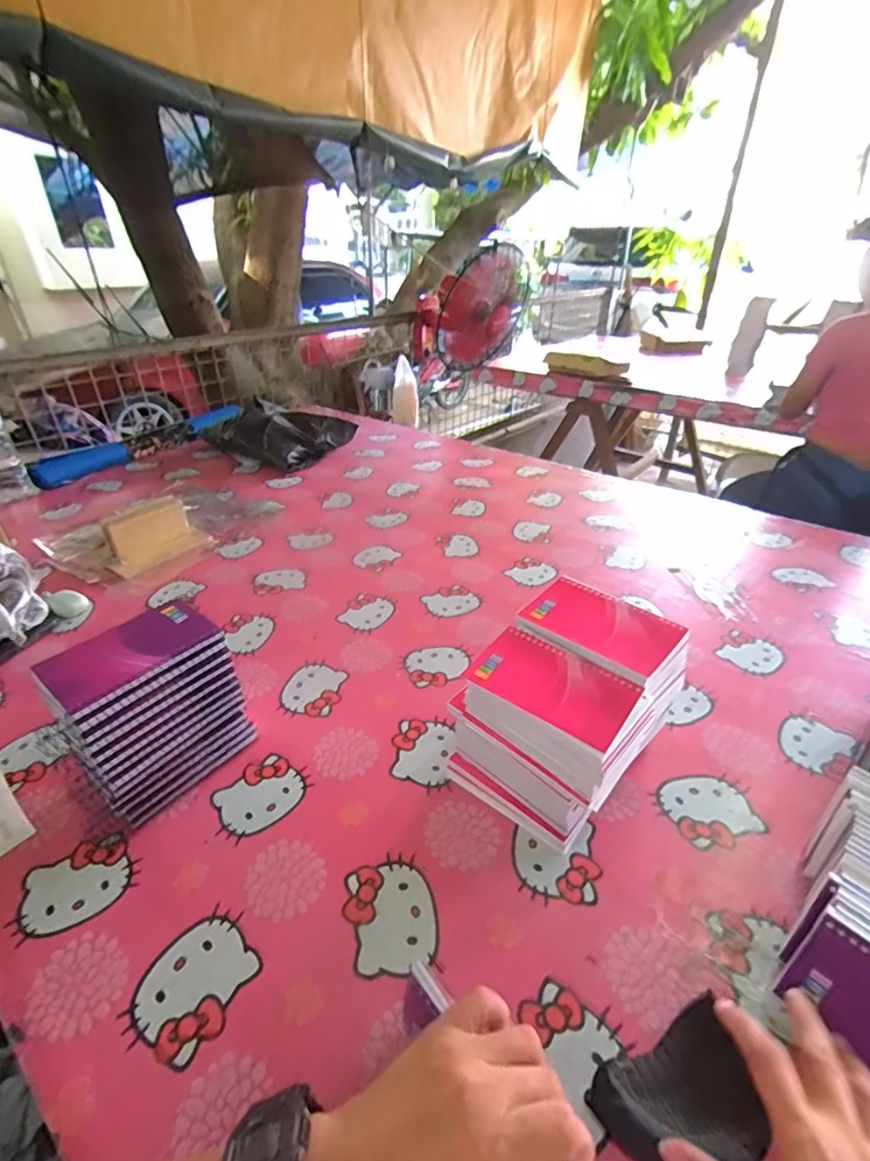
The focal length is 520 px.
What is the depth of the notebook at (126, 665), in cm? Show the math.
Endpoints: (46, 695), (206, 618)
True span ≈ 15.6 cm
Span in the image = √((206 − 46)² + (695 − 618)²) = 178 px
Depth = focal length × true span / span in the image = 520 × 15.6 / 178 = 45.6 cm
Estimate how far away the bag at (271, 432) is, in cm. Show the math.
Endpoints: (203, 438), (357, 425)
True span ≈ 39.5 cm
Span in the image = √((357 − 203)² + (438 − 425)²) = 155 px
Depth = focal length × true span / span in the image = 520 × 39.5 / 155 = 132.5 cm
